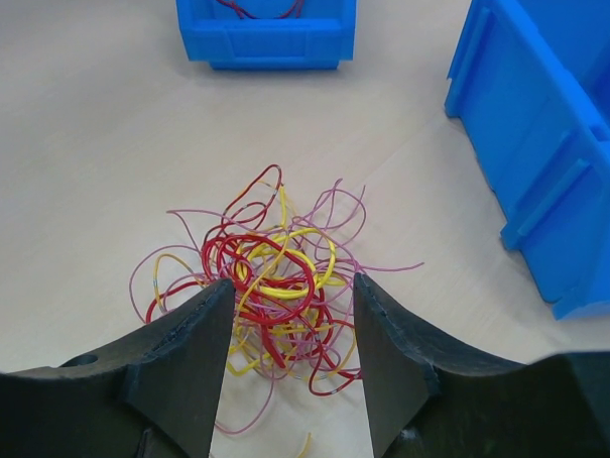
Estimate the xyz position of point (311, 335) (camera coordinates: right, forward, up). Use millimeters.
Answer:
(4, 240, -64)

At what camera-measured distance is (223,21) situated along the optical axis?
1.134 feet

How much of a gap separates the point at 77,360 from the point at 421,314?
225 millimetres

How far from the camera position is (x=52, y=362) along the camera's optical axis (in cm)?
25.1

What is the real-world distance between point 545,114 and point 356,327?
0.600ft

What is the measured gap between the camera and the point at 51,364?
0.824 ft

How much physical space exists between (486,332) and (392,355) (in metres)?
0.205

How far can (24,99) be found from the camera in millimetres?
384

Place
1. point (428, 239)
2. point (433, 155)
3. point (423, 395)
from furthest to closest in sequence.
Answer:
point (433, 155)
point (428, 239)
point (423, 395)

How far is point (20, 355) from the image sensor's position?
25.4 centimetres

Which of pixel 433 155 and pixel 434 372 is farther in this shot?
pixel 433 155

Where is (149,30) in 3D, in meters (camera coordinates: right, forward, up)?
(-0.171, 0.437, 0.218)

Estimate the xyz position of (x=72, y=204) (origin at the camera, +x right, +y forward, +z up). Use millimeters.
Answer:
(-186, 316, 20)

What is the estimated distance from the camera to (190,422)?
91 millimetres

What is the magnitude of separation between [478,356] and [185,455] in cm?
6.6

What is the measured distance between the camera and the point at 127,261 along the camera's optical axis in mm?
288

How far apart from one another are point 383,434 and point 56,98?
1.401 feet

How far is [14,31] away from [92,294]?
0.358 metres

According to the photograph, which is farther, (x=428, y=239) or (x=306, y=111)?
(x=306, y=111)

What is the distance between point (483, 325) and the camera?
257 mm

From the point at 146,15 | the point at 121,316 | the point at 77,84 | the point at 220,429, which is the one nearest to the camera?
the point at 220,429

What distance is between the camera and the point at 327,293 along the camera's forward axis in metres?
0.272

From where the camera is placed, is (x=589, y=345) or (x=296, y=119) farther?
(x=296, y=119)
